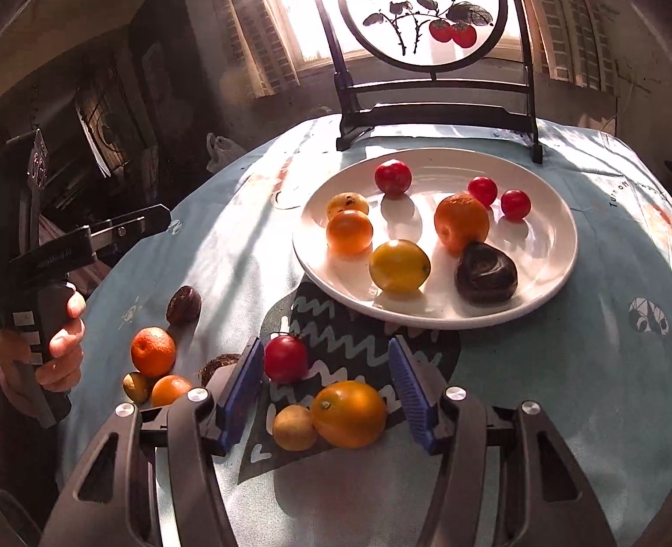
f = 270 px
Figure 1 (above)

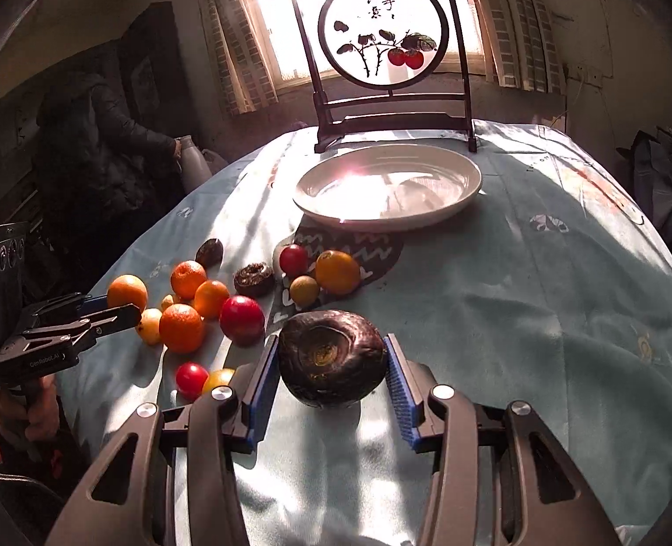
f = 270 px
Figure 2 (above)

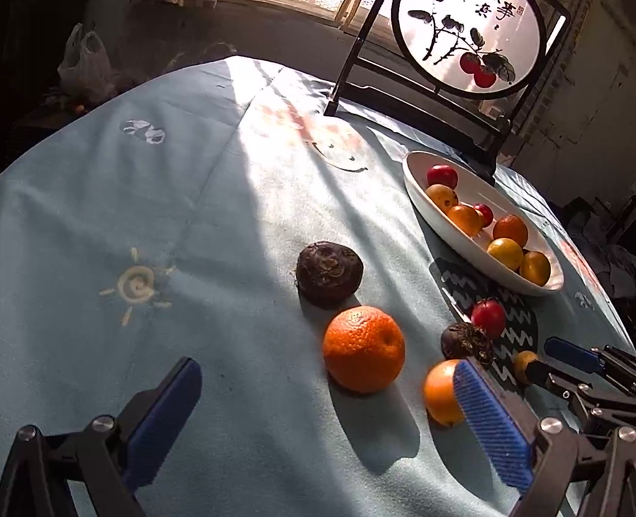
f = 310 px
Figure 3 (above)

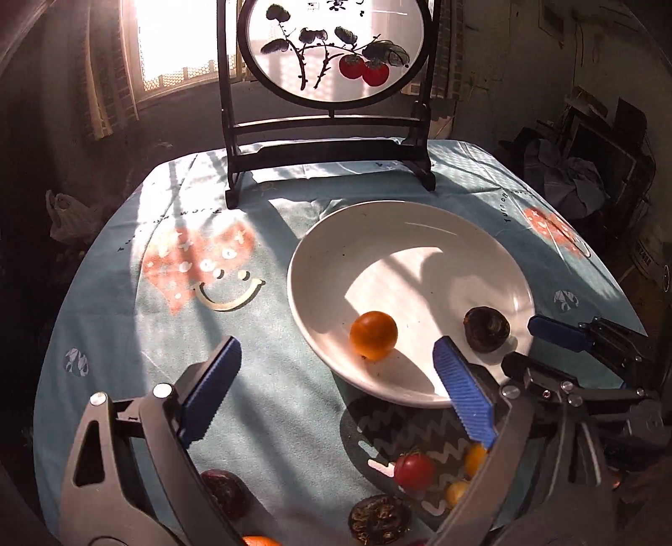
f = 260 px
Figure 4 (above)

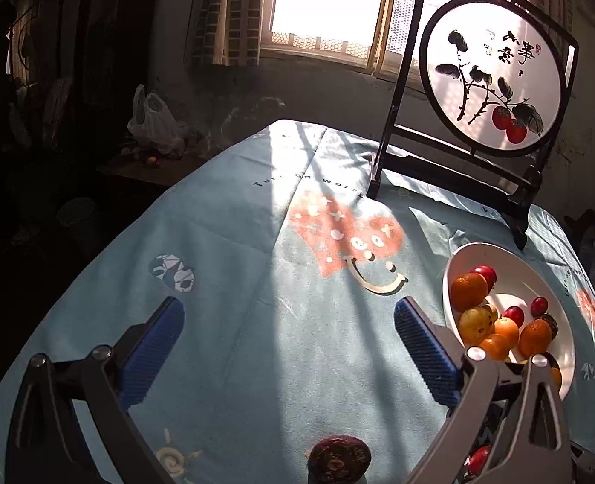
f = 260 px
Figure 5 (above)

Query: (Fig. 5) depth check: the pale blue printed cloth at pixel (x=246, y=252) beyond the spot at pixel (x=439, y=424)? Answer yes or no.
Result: yes
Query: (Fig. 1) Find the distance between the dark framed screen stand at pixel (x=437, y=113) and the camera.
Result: It's 391 mm away.
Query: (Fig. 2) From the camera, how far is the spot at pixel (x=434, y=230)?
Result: The camera is 274 mm from the spot at pixel (x=434, y=230).
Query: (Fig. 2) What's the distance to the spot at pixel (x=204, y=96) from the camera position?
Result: 1245 mm, roughly.
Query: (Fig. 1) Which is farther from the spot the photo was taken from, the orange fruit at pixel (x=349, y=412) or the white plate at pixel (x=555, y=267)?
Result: It would be the white plate.
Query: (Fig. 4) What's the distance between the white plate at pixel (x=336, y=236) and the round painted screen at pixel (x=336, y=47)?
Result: They're about 304 mm apart.
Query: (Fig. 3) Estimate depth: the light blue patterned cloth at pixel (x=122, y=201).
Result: The depth is 185 mm.
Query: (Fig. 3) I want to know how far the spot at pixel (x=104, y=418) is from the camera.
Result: Approximately 64 mm.
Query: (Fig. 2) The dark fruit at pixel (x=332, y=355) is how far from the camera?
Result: Somewhere near 101 mm.
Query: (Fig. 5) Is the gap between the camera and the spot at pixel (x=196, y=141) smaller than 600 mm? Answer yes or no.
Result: no
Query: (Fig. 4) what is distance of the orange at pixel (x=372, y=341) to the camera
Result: Roughly 185 mm from the viewpoint.
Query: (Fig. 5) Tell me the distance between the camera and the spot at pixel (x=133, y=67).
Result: Its depth is about 908 mm.
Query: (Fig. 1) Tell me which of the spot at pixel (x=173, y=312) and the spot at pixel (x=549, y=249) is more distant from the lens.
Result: The spot at pixel (x=173, y=312) is more distant.
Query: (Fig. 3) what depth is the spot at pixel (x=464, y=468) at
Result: Its depth is about 136 mm.
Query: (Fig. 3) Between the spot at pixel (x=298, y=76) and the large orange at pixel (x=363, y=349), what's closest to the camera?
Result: I'd say the large orange at pixel (x=363, y=349).
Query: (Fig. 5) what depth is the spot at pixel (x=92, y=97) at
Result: Roughly 930 mm from the viewpoint.
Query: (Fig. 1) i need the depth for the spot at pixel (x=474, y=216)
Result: Its depth is about 174 mm.
